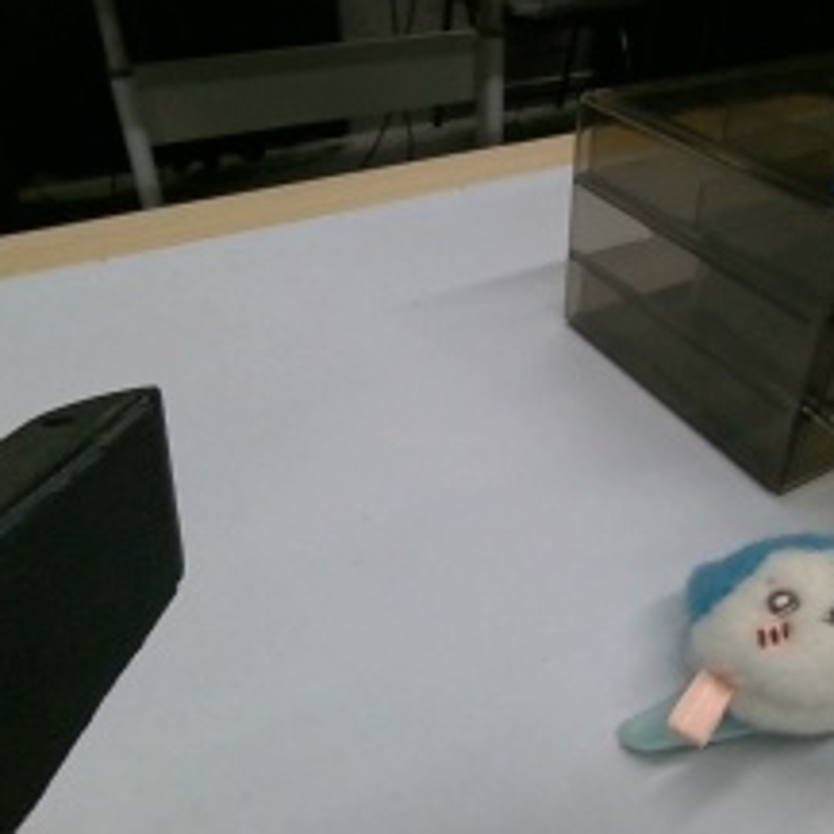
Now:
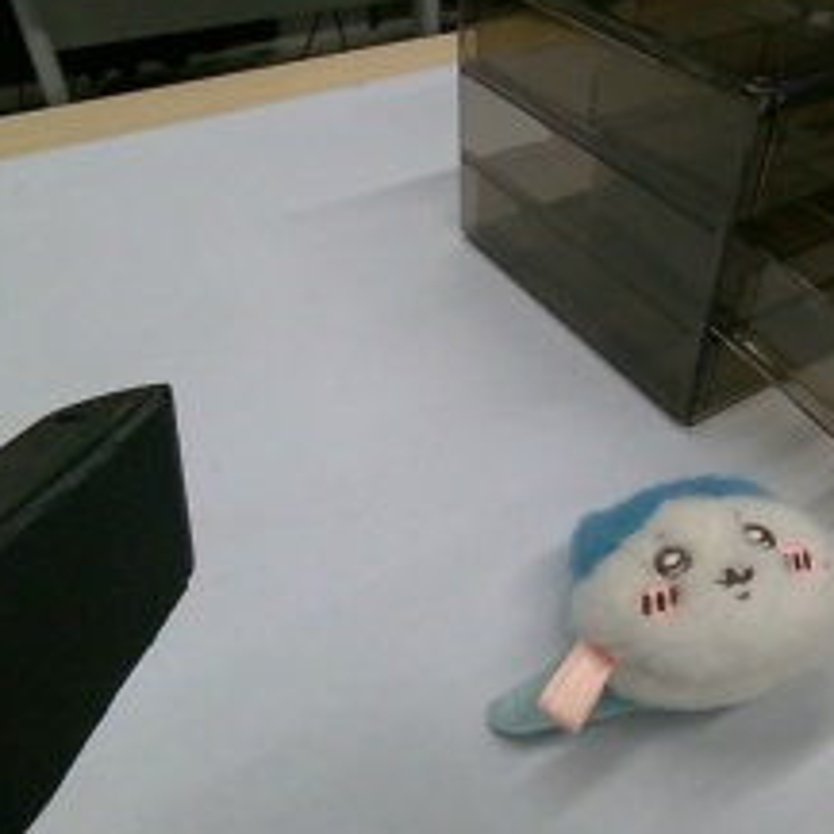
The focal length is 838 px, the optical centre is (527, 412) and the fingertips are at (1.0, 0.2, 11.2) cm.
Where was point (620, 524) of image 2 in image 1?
[733, 571]
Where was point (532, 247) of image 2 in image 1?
[631, 333]
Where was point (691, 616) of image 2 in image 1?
[802, 649]
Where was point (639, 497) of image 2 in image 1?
[749, 549]
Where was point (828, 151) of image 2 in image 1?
out of view
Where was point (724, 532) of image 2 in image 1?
[827, 579]
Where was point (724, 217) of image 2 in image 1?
[819, 311]
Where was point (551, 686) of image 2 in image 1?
[678, 707]
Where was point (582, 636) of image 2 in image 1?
[704, 665]
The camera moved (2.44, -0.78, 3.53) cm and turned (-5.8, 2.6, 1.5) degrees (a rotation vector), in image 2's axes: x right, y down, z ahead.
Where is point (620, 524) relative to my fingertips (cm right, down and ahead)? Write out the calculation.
Same point in image 1: (733, 571)
Lens distortion: small
Without the rotation = (733, 571) rotated by (5.8, -2.6, -1.5) degrees = (693, 479)
Shift in x = 693 - 620 = 73 px
Pixels from centre = 693 - 527 = 166 px
Depth = (focal length × move right - pixels from centre × move ahead) / shift = (838 × 2.44 - 166 × 3.53) / 73 = (2044.72 - 585.98) / 73 = 1458.74 / 73 = 20.0 cm
Right of the camera = (x - centre x) × depth / focal length = (620 - 527) × 20.0 / 838 = 2.2 cm
Down from the camera = (y - centre y) × depth / focal length = (524 - 412) × 20.0 / 838 = 2.7 cm
From the fingertips = (right, down, depth) - fingertips = (2.2, 2.7, 20.0) - (1.0, 0.2, 11.2) = (1.2, 2.5, 8.8) cm
Is that point where the fingertips would close? no
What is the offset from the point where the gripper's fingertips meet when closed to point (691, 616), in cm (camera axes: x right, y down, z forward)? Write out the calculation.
Same point in image 1: (802, 649)
Lens distortion: small
Without the rotation = (802, 649) rotated by (5.8, -2.6, -1.5) degrees = (760, 551)
Shift in x = 760 - 691 = 69 px
Pixels from centre = 760 - 527 = 233 px
Depth = (focal length × move right - pixels from centre × move ahead) / shift = (838 × 2.44 - 233 × 3.53) / 69 = (2044.72 - 822.49) / 69 = 1222.23 / 69 = 17.7 cm
Right of the camera = (x - centre x) × depth / focal length = (691 - 527) × 17.7 / 838 = 3.5 cm
Down from the camera = (y - centre y) × depth / focal length = (616 - 412) × 17.7 / 838 = 4.3 cm
From the fingertips = (right, down, depth) - fingertips = (3.5, 4.3, 17.7) - (1.0, 0.2, 11.2) = (2.5, 4.1, 6.5) cm
Is that point where the fingertips would close? no
